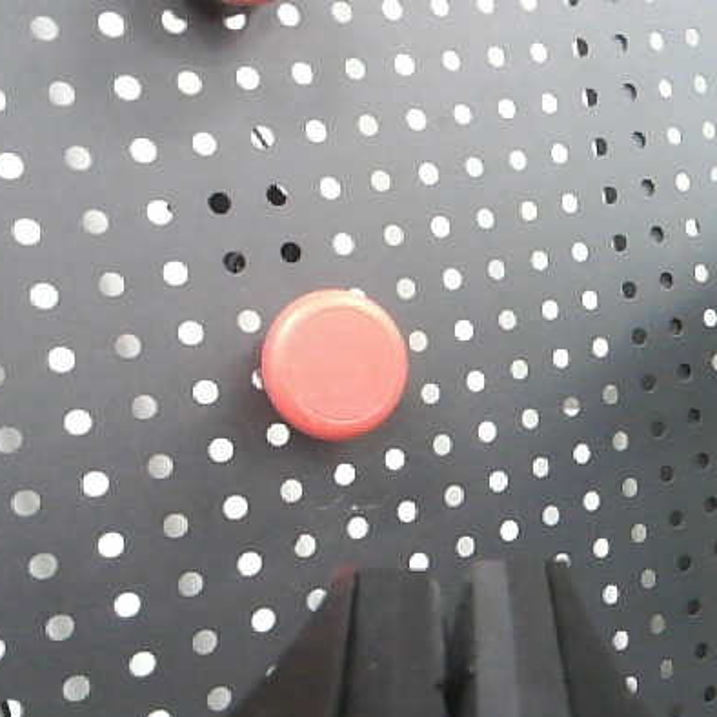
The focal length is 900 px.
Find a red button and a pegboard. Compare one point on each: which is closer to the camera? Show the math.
Red button: at (333, 368), depth ≈ 24.0 cm
Pegboard: at (545, 177), depth ≈ 29.1 cm
Depths: 24.0 < 29.1
Closer to the camera: red button
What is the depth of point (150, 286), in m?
0.237
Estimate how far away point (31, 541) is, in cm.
22.6
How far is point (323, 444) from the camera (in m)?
0.259
